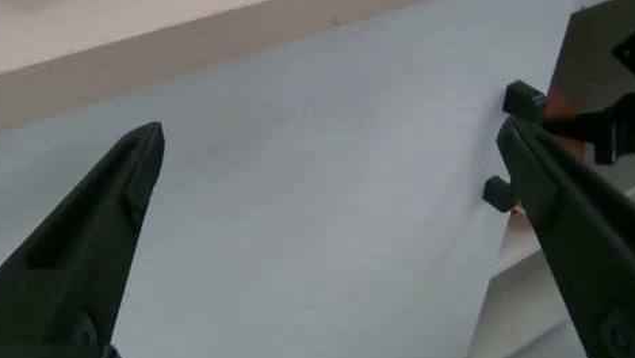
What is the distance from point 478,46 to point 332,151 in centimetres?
10.1

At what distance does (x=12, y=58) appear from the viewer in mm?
134

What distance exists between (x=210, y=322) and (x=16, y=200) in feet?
0.430

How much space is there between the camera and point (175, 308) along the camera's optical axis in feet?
0.769

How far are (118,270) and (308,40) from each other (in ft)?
0.411

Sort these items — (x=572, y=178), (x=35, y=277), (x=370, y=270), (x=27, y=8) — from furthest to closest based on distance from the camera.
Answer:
(x=370, y=270) > (x=27, y=8) > (x=572, y=178) > (x=35, y=277)

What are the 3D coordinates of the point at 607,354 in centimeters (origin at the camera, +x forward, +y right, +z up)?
(8.5, 5.4, -3.3)

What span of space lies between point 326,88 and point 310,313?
0.169 metres

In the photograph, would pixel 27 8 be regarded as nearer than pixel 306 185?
Yes

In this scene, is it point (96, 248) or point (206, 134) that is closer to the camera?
point (96, 248)

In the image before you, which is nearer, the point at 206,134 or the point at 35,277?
the point at 35,277

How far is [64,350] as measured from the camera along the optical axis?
0.065 meters

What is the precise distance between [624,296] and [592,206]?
2.0cm

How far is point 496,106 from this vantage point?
28.7 cm

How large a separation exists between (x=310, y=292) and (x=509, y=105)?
176 millimetres

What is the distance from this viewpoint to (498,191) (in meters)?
0.334

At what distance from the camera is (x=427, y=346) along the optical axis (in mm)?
457

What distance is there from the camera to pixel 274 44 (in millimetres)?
170

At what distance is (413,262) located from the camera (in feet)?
1.131

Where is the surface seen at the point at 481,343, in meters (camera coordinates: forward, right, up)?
(0.731, 0.262, -0.262)

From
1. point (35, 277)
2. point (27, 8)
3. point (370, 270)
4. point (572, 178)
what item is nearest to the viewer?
point (35, 277)

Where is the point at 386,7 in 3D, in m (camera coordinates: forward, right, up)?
(0.187, 0.029, 0.073)

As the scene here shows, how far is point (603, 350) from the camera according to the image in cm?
8.6
